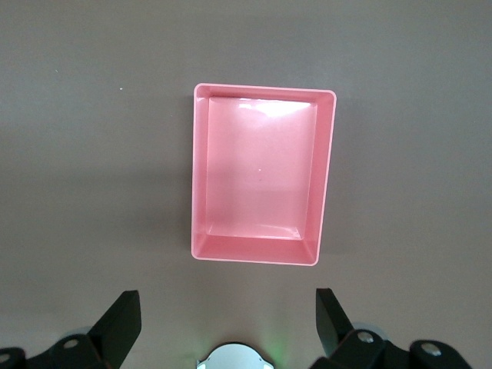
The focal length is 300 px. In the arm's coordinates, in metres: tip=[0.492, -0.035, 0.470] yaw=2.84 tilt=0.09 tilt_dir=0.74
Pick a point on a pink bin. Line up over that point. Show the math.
Pink bin: at (265, 89)
Where the gripper would land: (251, 169)
Gap right in the picture ≈ 0.029 m
Gap up in the picture ≈ 0.153 m
Picture right, in the arm's axes = (cos(yaw), sin(yaw)) = (cos(2.84), sin(2.84)) = (-0.955, 0.297)
Picture up, in the arm's axes = (-sin(yaw), cos(yaw)) = (-0.297, -0.955)
Move = gap right × picture right + gap up × picture up = 0.029 × (-0.955, 0.297) + 0.153 × (-0.297, -0.955) = (-0.073, -0.138) m
Goal = tip + move = (0.492, -0.035) + (-0.073, -0.138) = (0.419, -0.173) m
Length of the move = √((-0.073)² + (-0.138)²) = 0.156 m
Lined up before the move (within 0.02 m)? 0.156 ≥ 0.02, so no
